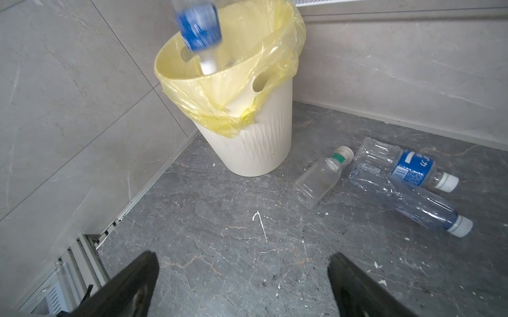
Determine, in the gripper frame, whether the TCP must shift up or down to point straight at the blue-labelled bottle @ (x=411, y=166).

down

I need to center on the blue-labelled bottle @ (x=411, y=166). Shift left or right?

right

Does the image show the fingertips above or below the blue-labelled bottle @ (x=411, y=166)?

below

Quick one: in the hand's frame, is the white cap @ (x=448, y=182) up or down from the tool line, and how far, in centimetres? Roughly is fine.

down 9

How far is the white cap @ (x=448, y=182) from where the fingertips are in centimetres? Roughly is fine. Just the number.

44

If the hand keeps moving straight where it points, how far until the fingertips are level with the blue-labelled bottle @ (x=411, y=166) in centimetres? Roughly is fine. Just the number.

23

